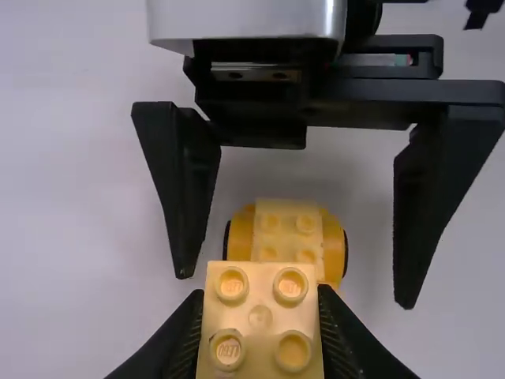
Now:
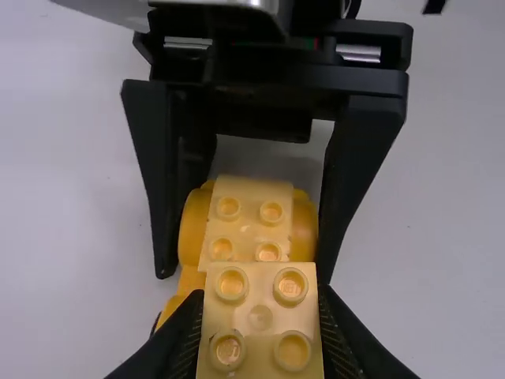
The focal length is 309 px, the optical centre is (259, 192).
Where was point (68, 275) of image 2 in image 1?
[122, 294]
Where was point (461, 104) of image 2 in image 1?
hidden
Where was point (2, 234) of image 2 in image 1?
[64, 261]
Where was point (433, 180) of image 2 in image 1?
hidden
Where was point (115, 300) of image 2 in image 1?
[164, 314]
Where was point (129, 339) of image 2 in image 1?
hidden
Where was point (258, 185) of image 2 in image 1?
[286, 204]
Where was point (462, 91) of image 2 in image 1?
hidden
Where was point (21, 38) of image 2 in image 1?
[69, 95]
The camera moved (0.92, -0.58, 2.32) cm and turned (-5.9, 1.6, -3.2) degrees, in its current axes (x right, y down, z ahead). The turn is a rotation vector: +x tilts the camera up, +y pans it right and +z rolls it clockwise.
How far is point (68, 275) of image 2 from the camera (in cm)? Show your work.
In image 1: (122, 294)
Lens distortion: small
With the camera's turn undone = (122, 294) rotated by (5.9, -1.6, 3.2) degrees = (111, 253)
Shift in x = 111 − 68 = 43 px
Pixels from centre = 111 − 259 = -148 px
Depth = (focal length × move right − pixels from centre × move ahead) / shift = (309 × 0.92 − (-148) × 2.32) / 43 = (284.28 − (-343.36)) / 43 = 627.64 / 43 = 14.6 cm
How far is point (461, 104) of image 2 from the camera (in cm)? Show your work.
In image 1: hidden, so can't triangulate
Depth by eye ≈ 21.4 cm
